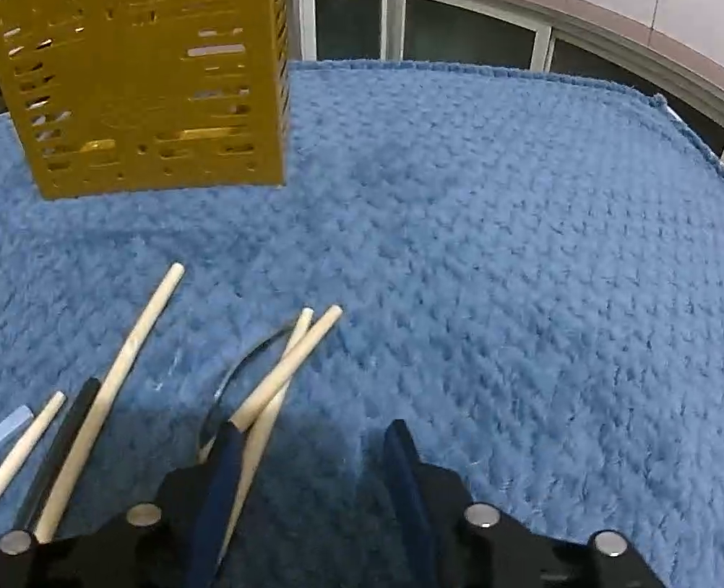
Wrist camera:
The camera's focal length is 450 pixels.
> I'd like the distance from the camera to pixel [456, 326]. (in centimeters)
Somewhere near 16.6 centimeters.
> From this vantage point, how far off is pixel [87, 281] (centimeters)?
17.0 centimeters or so.
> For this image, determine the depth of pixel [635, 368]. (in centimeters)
Estimated at 15.7 centimeters.
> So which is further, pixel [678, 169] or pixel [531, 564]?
pixel [678, 169]
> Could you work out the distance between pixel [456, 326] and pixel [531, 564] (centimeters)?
They're about 10.9 centimeters apart.
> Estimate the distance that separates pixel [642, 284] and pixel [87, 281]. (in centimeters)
Just about 26.3 centimeters.
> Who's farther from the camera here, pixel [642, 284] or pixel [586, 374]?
Pixel [642, 284] is the farther one.
